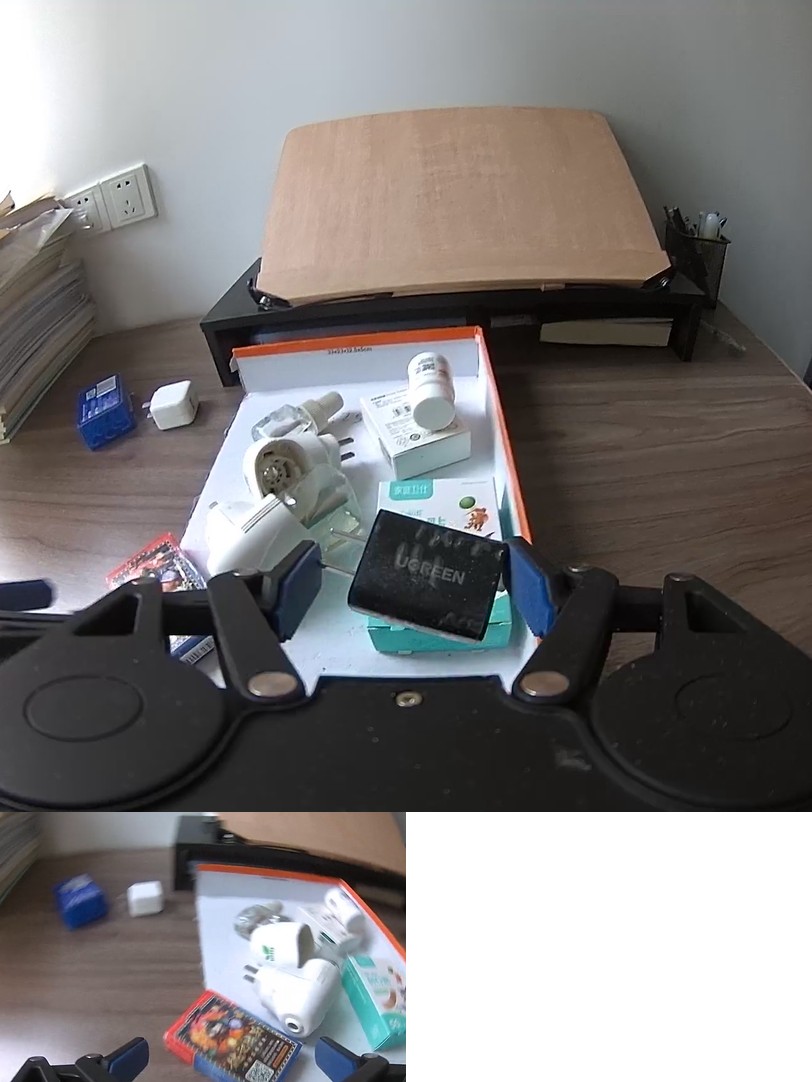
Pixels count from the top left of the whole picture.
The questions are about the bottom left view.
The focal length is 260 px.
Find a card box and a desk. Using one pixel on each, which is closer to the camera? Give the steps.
Card box: at (232, 1047), depth ≈ 17.8 cm
Desk: at (76, 980), depth ≈ 22.6 cm
Depths: 17.8 < 22.6
Answer: card box
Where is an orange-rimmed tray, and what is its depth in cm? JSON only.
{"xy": [391, 939], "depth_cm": 27.2}
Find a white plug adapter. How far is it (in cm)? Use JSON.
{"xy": [299, 1000], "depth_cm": 19.4}
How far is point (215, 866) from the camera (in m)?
0.321
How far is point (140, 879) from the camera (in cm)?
37.4
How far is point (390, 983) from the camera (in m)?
0.234
